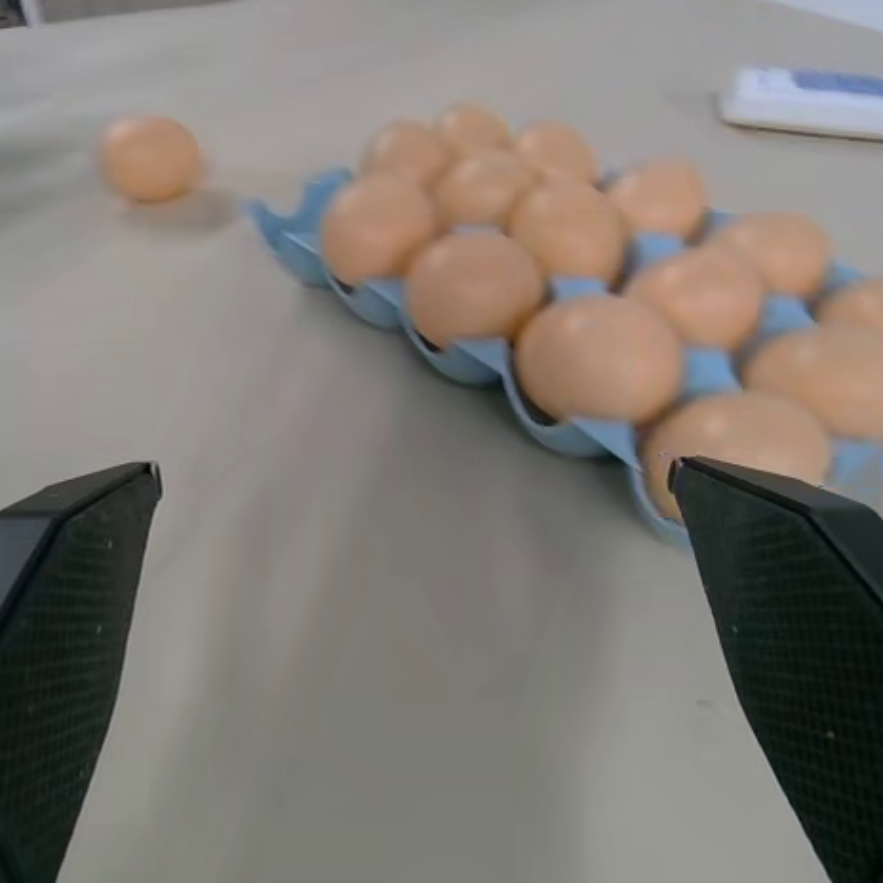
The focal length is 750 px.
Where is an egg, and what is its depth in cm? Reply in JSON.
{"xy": [149, 156], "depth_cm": 37.1}
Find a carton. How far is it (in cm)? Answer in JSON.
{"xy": [294, 242], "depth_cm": 32.1}
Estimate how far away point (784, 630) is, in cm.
7.7
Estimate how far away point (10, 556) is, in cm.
6.9
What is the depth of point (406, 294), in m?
0.27
